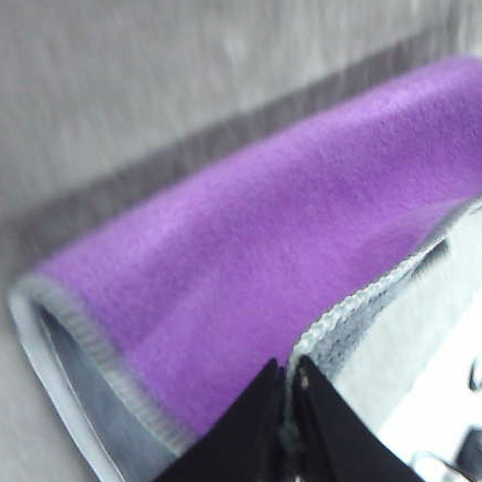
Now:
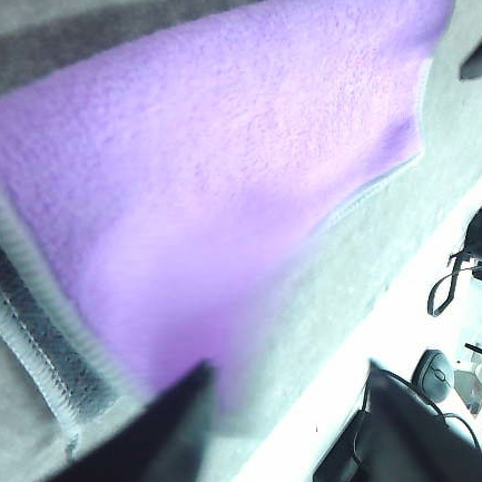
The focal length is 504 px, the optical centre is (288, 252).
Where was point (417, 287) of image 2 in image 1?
[456, 365]
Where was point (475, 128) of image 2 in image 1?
out of view
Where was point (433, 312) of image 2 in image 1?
[475, 385]
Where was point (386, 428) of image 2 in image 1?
on the gripper
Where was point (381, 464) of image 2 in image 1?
on the gripper
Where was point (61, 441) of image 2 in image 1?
out of view
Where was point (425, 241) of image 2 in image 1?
[461, 319]
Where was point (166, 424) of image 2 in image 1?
on the gripper
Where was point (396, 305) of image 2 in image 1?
[435, 385]
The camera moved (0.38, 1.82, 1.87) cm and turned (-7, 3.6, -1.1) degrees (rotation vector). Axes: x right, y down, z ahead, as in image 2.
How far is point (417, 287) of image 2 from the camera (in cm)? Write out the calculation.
In image 1: (456, 365)
Lens distortion: small
With the camera's turn undone = (456, 365) rotated by (7, -3.6, 1.1) degrees = (417, 303)
Disparity in y = 303 - 287 = 16 px
Pixels from centre = 303 - 252 = 51 px
Depth = (focal length × move down - pixels from centre × move ahead) / disparity = (504 × 1.82 - 51 × 1.87) / 16 = (917.28 - 95.37) / 16 = 821.91 / 16 = 51.4 cm
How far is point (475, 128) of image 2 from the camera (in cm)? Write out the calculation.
In image 1: out of view, so can't triangulate
Depth by eye ≈ 46.4 cm
